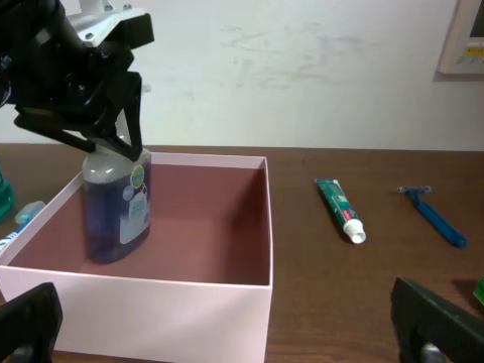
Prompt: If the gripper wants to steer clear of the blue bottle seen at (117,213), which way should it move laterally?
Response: Right.

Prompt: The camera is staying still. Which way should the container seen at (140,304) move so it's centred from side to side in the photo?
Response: Right.

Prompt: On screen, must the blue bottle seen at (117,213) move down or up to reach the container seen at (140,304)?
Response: Down.

